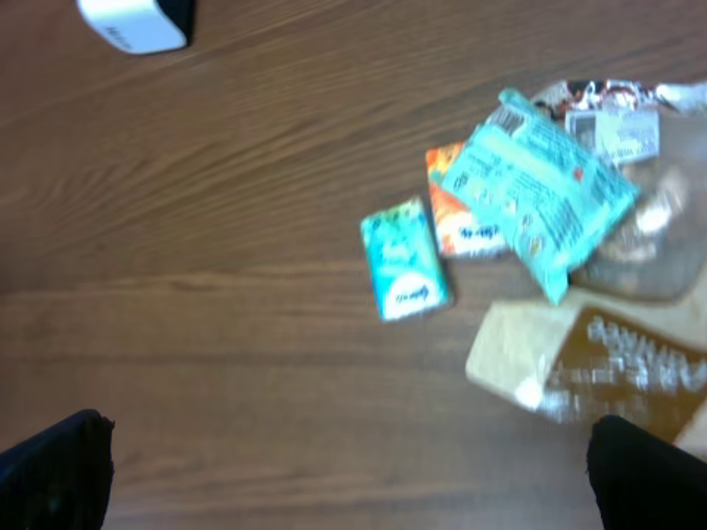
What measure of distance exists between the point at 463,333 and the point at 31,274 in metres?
0.48

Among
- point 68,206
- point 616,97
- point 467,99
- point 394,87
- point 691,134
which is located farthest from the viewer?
point 68,206

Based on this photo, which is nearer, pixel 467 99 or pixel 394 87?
pixel 467 99

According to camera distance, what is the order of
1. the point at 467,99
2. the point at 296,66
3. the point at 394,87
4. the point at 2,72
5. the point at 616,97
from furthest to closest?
the point at 2,72
the point at 296,66
the point at 394,87
the point at 467,99
the point at 616,97

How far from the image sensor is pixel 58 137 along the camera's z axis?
538 millimetres

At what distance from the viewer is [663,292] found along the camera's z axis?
0.25 m

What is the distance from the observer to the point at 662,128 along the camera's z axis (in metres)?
0.26

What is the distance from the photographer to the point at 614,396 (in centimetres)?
23.4

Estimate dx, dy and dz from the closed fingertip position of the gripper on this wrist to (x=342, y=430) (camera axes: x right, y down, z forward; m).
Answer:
(-0.010, 0.092, 0.269)

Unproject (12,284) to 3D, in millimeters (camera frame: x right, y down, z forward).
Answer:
(-388, 23, 546)

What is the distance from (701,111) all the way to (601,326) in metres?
0.13

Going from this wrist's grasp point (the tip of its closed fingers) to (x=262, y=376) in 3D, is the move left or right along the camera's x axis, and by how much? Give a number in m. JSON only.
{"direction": "left", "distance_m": 0.076}

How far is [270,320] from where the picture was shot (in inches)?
15.72

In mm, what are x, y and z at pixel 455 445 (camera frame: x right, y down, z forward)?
(71, 125, 329)

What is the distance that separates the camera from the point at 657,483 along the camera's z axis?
0.07 metres

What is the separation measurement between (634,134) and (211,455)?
396 millimetres

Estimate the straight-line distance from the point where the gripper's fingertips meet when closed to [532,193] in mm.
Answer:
223

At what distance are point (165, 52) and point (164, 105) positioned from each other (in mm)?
56

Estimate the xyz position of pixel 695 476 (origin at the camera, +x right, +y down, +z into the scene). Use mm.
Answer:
(49, 30, 67)

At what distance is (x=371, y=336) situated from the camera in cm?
36.1

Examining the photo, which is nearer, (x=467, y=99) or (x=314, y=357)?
(x=467, y=99)

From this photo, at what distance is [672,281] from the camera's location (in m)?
0.25

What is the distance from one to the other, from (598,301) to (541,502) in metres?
0.14

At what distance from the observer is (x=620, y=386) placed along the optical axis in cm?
23.2

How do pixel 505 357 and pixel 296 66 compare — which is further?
pixel 296 66

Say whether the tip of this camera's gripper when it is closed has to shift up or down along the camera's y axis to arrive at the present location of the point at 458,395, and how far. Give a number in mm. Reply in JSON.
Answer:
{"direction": "down", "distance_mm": 56}

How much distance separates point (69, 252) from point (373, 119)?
36.0 cm
